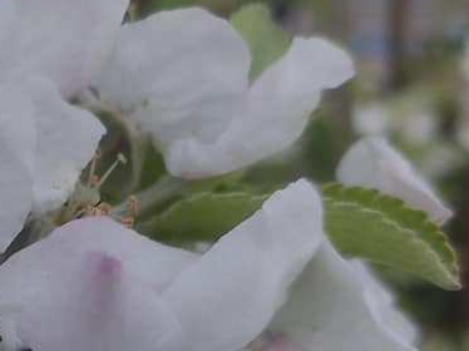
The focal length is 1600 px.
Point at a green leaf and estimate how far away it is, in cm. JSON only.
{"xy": [342, 223], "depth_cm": 15.4}
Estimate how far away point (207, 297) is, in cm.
14.3
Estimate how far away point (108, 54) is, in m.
0.162
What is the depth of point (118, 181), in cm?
16.8
